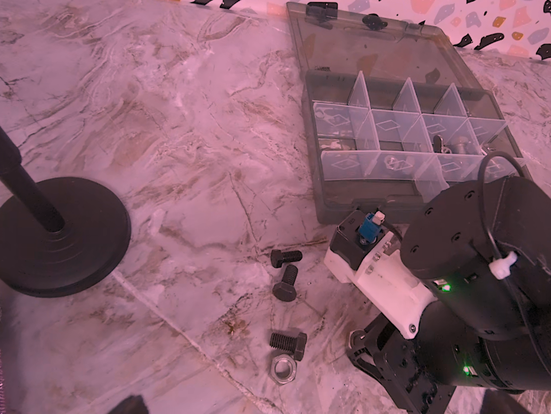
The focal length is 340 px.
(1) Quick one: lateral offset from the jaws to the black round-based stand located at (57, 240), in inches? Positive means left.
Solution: +9.3
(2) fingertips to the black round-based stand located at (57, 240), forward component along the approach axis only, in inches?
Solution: 8.0
